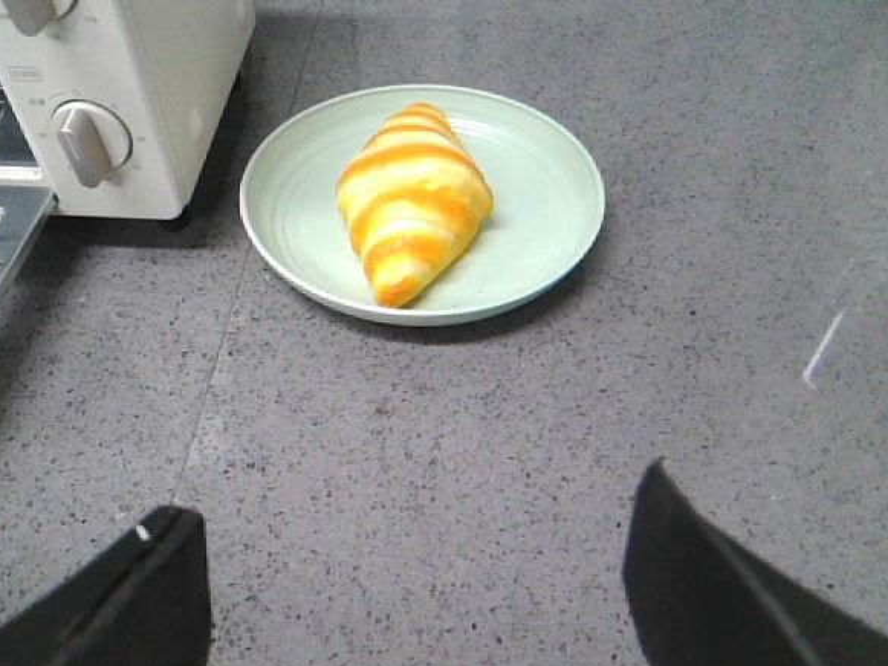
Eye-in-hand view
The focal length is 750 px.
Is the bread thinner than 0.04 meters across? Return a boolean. false
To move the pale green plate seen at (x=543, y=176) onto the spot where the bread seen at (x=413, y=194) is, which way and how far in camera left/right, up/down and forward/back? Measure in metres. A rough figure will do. left 0.08 meters; down 0.02 meters; back 0.06 meters
